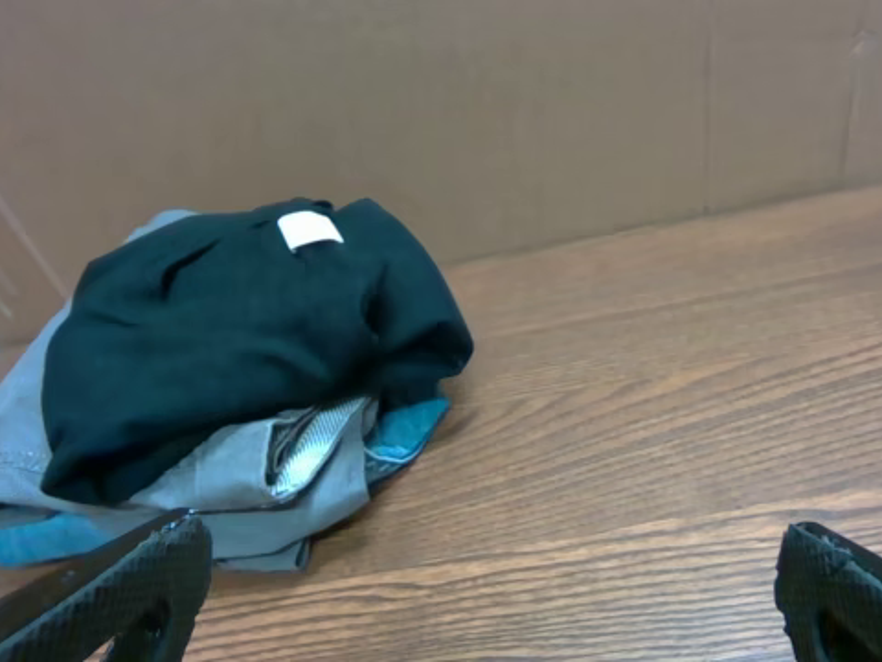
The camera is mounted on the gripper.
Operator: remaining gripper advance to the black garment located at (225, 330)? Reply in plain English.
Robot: The fingertips would draw even with the black garment after a forward move of 19.7cm.
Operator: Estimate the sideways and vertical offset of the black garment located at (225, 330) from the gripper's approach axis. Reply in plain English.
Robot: To line the gripper up with the black garment located at (225, 330) in its own frame, it should move 13.7cm to the left and 5.8cm down.
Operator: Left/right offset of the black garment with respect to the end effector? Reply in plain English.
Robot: Seen from the wrist camera, the black garment is offset from the fingertips by 13.7cm to the left.
